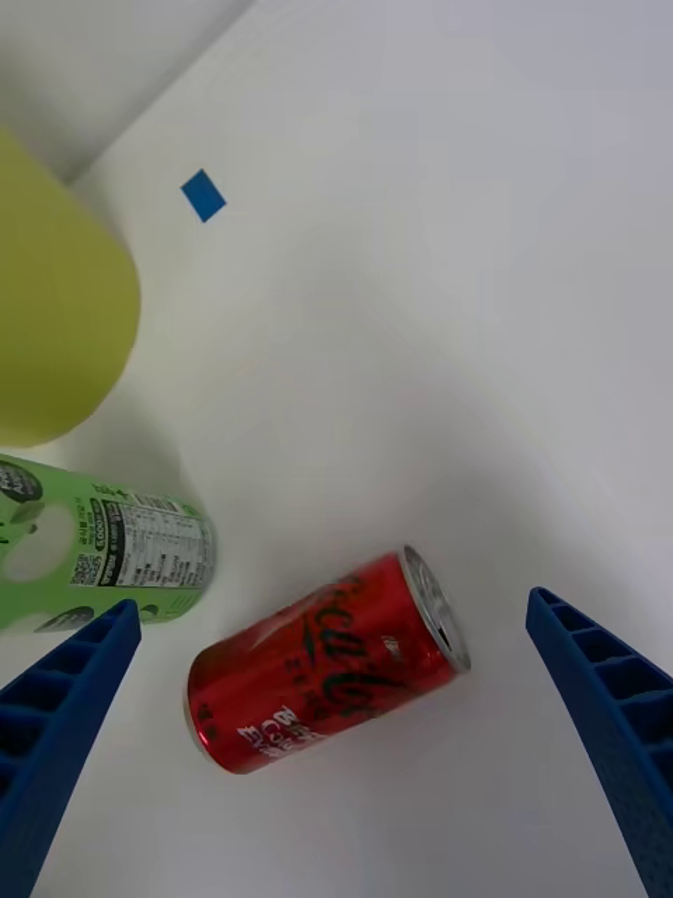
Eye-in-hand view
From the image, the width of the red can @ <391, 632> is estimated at 4.9 cm.
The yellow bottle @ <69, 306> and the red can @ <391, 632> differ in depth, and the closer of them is the red can.
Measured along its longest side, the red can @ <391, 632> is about 11.1 cm.
